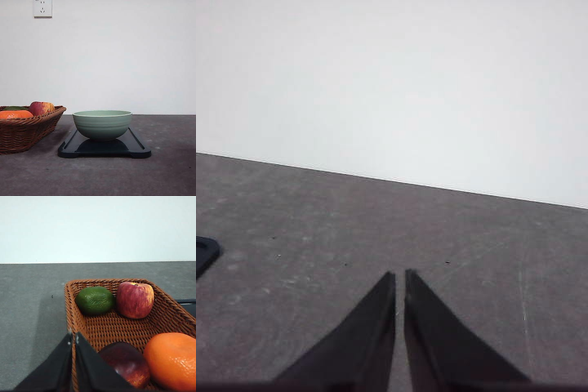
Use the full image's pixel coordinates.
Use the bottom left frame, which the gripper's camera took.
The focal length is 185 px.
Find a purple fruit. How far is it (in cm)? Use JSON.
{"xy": [124, 362], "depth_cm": 20.3}
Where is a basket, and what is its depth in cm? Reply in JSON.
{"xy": [111, 328], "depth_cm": 34.5}
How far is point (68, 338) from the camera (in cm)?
11.7
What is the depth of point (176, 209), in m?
0.699
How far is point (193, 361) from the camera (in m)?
0.205
